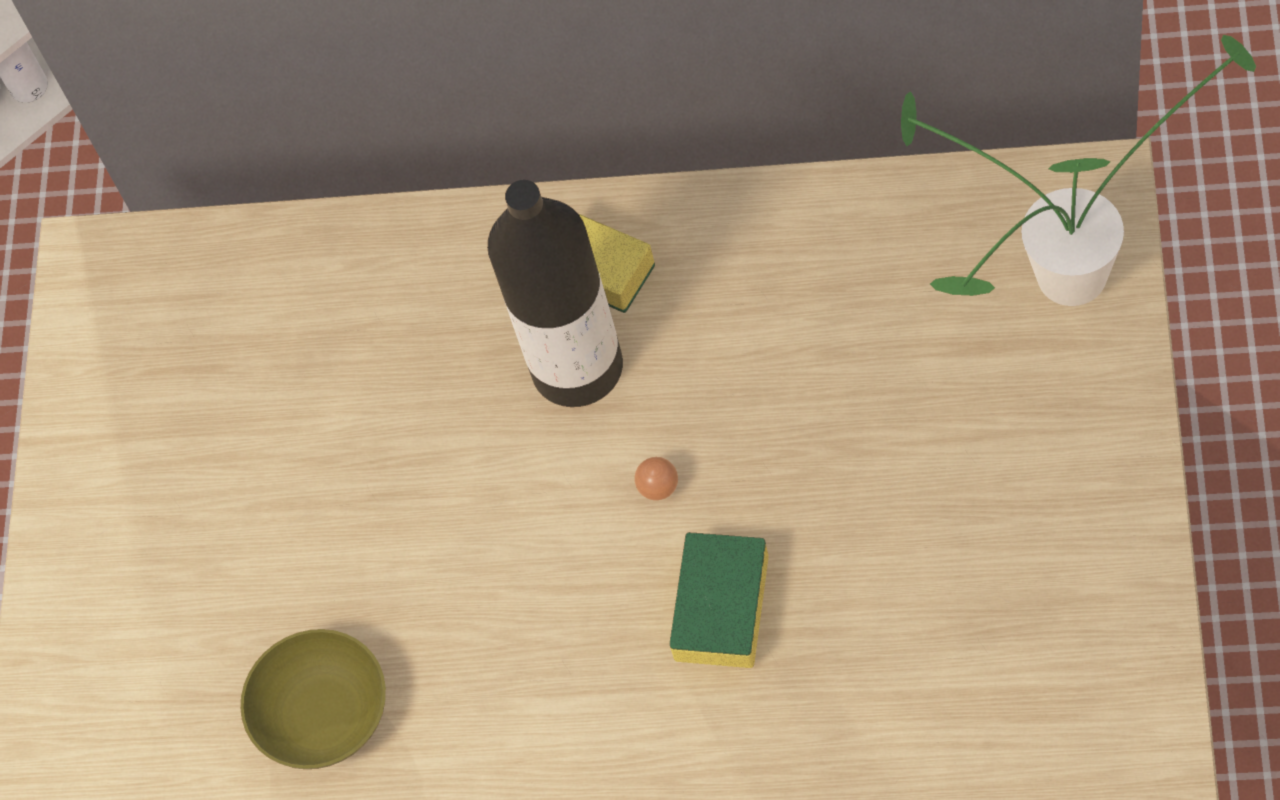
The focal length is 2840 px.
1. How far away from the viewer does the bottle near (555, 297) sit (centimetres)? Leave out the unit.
246
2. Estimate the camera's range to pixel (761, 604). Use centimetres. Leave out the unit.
253
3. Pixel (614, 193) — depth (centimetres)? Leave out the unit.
275
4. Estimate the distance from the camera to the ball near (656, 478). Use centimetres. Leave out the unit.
256
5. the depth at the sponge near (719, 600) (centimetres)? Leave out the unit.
250
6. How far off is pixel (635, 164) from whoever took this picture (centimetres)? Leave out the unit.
308
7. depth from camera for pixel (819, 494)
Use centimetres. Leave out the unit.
258
